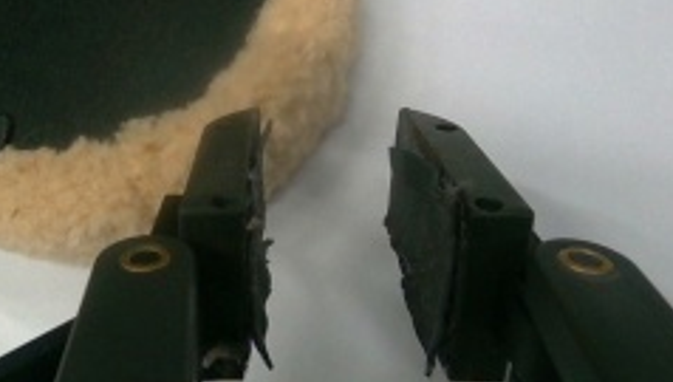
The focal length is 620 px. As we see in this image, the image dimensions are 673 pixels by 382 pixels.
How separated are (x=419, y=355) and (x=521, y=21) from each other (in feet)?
0.297

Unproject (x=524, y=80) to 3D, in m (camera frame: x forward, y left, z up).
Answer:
(0.158, -0.046, 0.028)

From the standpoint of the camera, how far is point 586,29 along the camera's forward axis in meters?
0.163

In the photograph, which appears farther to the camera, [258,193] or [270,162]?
[270,162]

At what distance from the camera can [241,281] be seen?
0.250 ft

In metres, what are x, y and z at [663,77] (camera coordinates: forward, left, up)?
(0.155, -0.078, 0.028)

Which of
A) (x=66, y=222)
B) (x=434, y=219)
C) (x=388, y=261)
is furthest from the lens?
(x=388, y=261)

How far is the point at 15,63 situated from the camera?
0.447 feet

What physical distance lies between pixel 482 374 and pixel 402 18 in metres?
0.109

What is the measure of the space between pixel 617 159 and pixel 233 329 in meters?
0.106

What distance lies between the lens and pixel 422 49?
163 millimetres

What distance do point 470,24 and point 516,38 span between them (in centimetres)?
1.2

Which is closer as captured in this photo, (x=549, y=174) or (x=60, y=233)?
(x=60, y=233)

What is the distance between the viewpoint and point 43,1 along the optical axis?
144 mm

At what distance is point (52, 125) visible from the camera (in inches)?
5.05

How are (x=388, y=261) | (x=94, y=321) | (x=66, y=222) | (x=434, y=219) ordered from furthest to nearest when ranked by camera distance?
1. (x=388, y=261)
2. (x=66, y=222)
3. (x=434, y=219)
4. (x=94, y=321)

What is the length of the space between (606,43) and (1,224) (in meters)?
0.149

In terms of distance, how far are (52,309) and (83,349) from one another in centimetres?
9.5

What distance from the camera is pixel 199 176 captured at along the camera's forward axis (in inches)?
3.16

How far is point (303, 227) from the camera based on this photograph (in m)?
0.145

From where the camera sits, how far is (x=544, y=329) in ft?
0.228

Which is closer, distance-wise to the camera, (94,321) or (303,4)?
(94,321)

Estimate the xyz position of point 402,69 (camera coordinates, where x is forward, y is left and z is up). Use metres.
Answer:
(0.161, -0.017, 0.032)
